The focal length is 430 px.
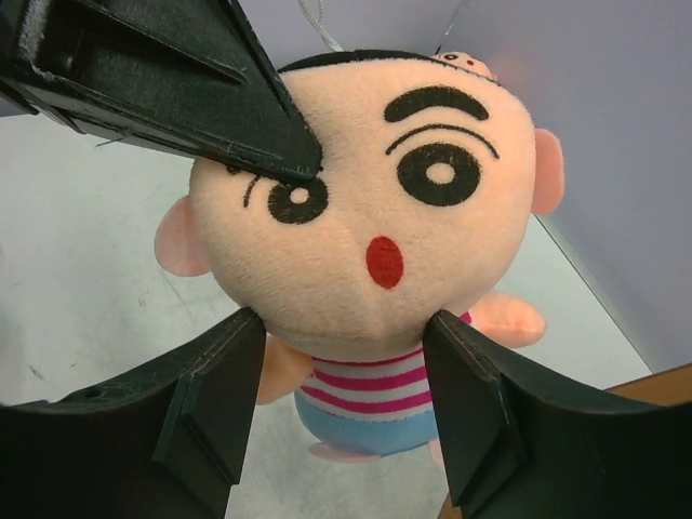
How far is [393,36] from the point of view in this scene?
28.08 inches

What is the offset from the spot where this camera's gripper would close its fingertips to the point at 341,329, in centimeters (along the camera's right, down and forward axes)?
(0.2, 0.1, -3.1)

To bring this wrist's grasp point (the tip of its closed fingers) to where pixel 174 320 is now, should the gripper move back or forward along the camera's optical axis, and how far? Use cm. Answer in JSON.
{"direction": "forward", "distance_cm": 28.4}

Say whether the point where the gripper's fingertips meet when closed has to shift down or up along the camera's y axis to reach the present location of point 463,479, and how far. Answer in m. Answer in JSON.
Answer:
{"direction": "down", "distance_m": 0.037}

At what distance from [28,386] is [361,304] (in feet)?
1.291

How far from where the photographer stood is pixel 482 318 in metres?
0.146

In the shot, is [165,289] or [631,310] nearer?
[165,289]

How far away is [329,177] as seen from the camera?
12.4cm

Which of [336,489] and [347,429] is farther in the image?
[336,489]

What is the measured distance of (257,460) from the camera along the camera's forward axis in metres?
0.390

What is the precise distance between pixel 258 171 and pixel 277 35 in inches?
22.46

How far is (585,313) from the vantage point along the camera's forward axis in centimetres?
58.5

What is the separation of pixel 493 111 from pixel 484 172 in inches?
0.76

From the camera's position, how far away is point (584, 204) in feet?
2.067

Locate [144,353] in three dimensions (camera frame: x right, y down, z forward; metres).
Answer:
(-0.193, 0.092, 0.410)

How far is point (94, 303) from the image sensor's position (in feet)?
1.380

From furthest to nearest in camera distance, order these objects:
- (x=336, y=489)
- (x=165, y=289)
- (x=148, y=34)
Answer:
1. (x=165, y=289)
2. (x=336, y=489)
3. (x=148, y=34)

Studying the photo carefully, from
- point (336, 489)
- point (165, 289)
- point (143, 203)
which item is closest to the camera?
point (336, 489)

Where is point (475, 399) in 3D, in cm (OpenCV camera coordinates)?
(2.9, 3.2, 9.5)

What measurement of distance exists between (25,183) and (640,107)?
734 mm

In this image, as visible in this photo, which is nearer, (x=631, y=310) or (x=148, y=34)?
(x=148, y=34)

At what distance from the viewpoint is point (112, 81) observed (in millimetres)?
114

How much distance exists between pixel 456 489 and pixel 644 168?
0.588 m

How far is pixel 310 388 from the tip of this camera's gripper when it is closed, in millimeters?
31

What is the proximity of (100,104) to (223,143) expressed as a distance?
32mm

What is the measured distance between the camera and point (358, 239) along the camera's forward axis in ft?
0.383

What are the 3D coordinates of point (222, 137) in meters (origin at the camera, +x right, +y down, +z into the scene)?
(-0.035, -0.035, 0.123)
